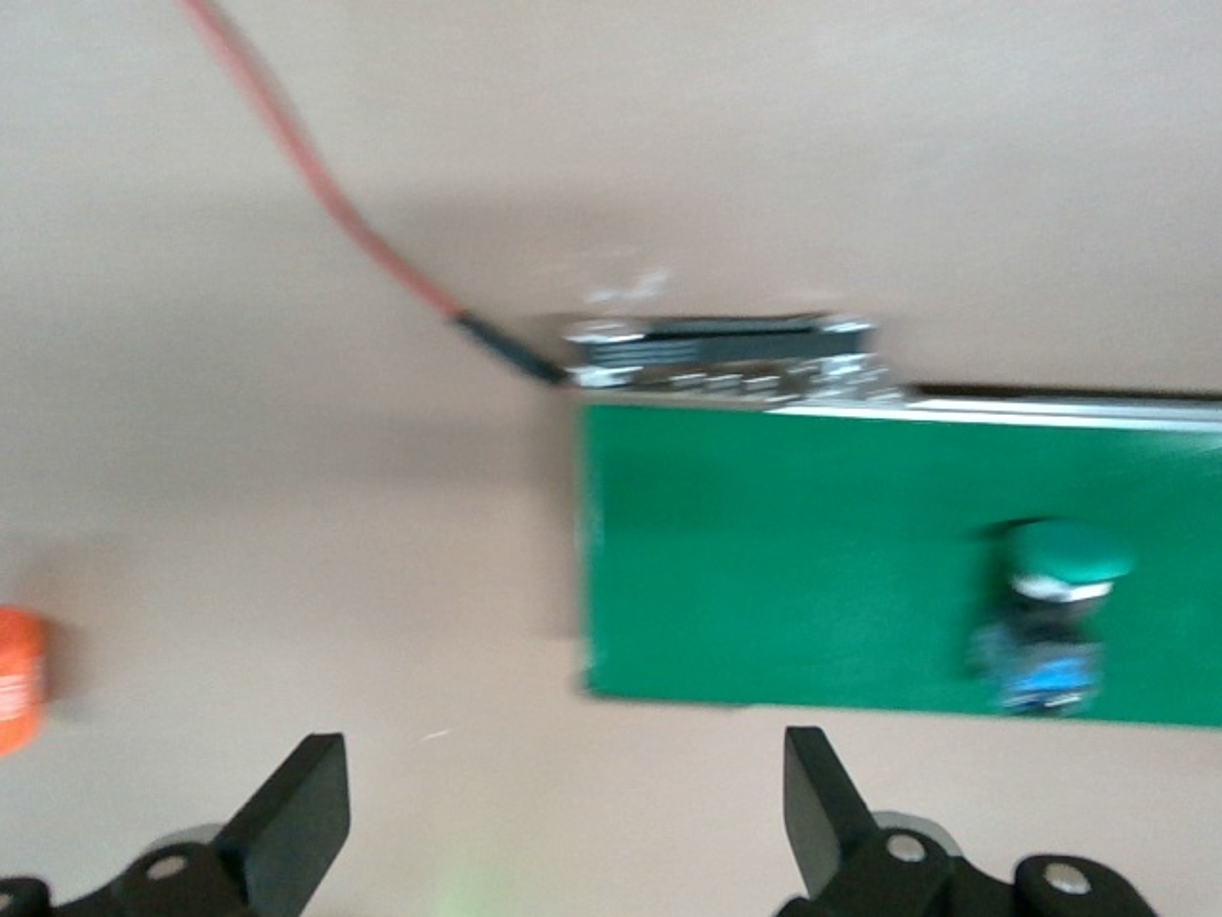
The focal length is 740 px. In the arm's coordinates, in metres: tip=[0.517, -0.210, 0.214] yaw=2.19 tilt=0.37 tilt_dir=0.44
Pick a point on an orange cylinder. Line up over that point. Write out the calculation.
Orange cylinder: pixel (18, 677)
Going straight down, the gripper lands at: (615, 454)
Error right in the picture ~ -0.353 m
Error up in the picture ~ -0.161 m
Picture right, in the arm's axes = (cos(yaw), sin(yaw)) = (cos(2.19), sin(2.19)) = (-0.580, 0.814)
Picture up, in the arm's axes = (-sin(yaw), cos(yaw)) = (-0.814, -0.580)
Move = error right * picture right + error up * picture up = -0.353 * (-0.580, 0.814) + (-0.161) * (-0.814, -0.580) = (0.336, -0.194) m
New position = tip + move = (0.517, -0.210) + (0.336, -0.194) = (0.853, -0.404) m
Length of the move = sqrt(0.336**2 + (-0.194)**2) = 0.388 m
Already lined up (within 0.02 m)? 0.388 >= 0.02, so no
